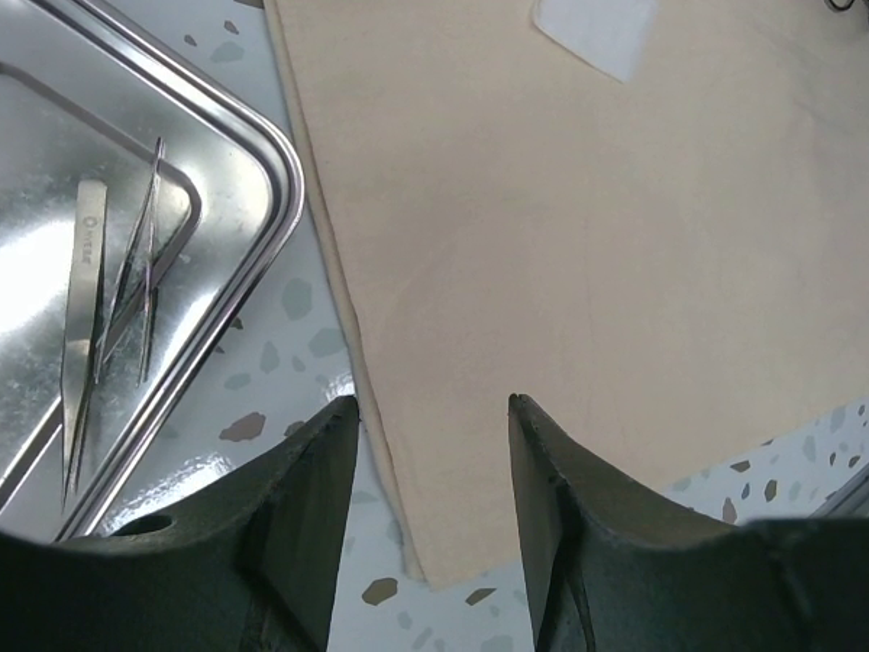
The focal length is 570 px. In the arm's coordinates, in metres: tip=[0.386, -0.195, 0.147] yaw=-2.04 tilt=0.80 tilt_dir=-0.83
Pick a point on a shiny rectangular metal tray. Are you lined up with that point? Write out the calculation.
Shiny rectangular metal tray: at (87, 90)
Going straight down, the gripper lands at: (350, 334)
Error right in the picture ≈ -0.102 m
Error up in the picture ≈ 0.102 m
Picture right, in the arm's axes = (cos(yaw), sin(yaw)) = (cos(-2.04), sin(-2.04)) = (-0.452, -0.892)
Picture up, in the arm's axes = (-sin(yaw), cos(yaw)) = (0.892, -0.452)
Move = error right · picture right + error up · picture up = -0.102 · (-0.452, -0.892) + 0.102 · (0.892, -0.452) = (0.137, 0.045) m
Target = tip + move = (0.386, -0.195) + (0.137, 0.045) = (0.523, -0.150) m
Distance to move = √(0.137² + 0.045²) = 0.144 m
Lined up (within 0.02 m)? 0.144 ≥ 0.02, so no
